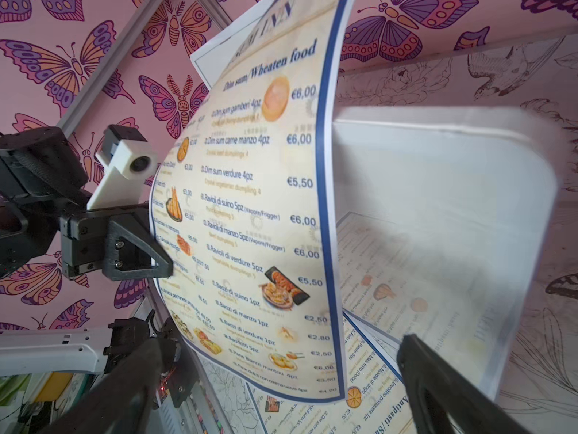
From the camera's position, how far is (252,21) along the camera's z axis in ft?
0.94

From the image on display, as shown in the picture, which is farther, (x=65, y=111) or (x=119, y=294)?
(x=119, y=294)

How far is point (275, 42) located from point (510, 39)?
0.51 metres

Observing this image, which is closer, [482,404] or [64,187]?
[482,404]

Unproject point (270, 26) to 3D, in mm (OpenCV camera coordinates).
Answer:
(-9, -89, 121)

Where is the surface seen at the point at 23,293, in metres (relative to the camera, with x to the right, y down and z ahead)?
(-0.676, 0.182, 0.602)

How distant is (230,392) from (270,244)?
0.42 m

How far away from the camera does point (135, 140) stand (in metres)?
0.23

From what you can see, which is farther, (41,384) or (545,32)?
(41,384)

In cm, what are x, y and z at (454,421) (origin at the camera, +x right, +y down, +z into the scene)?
(4.6, 5.3, 7.2)

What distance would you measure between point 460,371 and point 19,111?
891mm

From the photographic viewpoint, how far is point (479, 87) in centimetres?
39.5

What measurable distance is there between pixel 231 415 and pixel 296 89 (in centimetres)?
48.5

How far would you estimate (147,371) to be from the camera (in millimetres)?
86

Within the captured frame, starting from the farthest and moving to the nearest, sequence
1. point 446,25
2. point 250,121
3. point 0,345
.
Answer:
point 446,25 > point 0,345 > point 250,121

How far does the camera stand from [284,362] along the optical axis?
0.17 m

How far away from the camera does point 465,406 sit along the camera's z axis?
6.7 centimetres

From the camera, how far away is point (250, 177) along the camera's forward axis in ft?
0.40

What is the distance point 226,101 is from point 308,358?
14.9cm

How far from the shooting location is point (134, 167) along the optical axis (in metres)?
0.24

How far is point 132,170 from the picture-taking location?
0.24m

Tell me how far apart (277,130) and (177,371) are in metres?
0.59

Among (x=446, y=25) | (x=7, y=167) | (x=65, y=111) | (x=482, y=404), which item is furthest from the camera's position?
(x=65, y=111)
